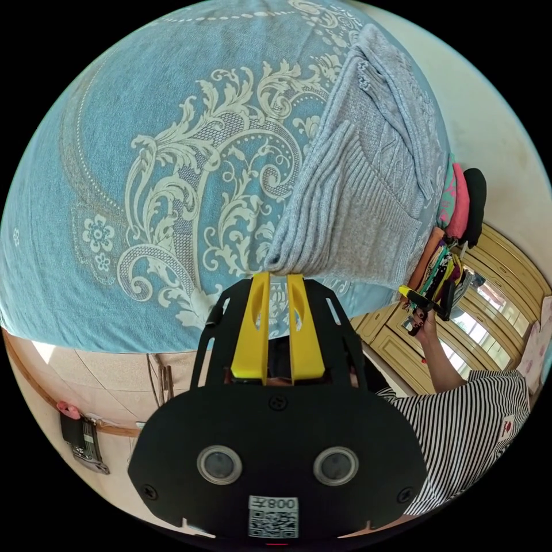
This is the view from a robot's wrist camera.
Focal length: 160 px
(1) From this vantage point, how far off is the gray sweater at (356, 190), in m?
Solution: 0.254m
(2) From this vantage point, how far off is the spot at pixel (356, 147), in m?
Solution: 0.201m
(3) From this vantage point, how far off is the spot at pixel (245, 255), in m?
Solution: 0.238m
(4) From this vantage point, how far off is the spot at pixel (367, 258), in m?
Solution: 0.349m
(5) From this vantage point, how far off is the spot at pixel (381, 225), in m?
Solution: 0.352m
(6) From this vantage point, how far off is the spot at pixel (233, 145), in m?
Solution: 0.152m
